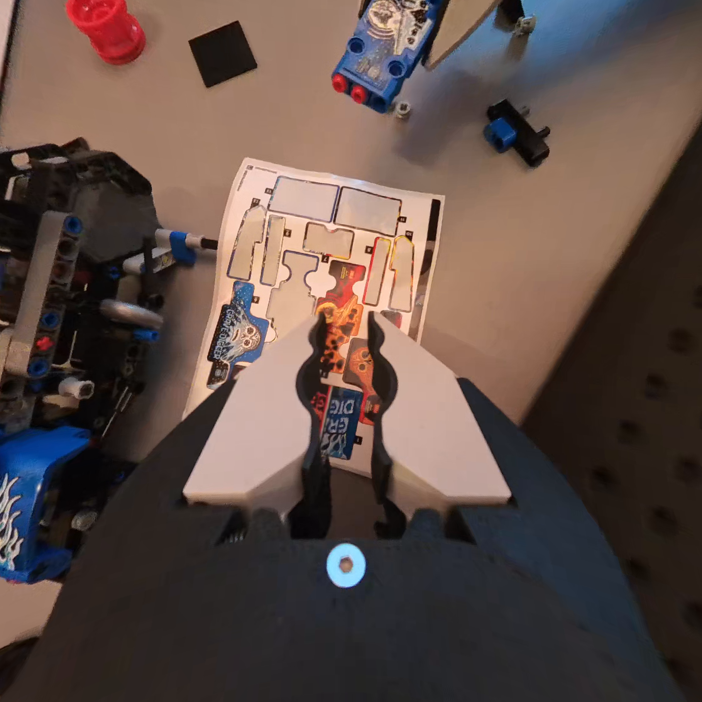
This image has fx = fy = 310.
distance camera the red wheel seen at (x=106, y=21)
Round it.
about 6 inches

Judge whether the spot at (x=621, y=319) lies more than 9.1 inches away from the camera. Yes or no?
no

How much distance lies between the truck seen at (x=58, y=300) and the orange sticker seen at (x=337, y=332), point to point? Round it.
about 4 inches

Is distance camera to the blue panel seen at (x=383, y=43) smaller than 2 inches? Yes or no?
no

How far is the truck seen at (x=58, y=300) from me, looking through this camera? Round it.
about 4 inches

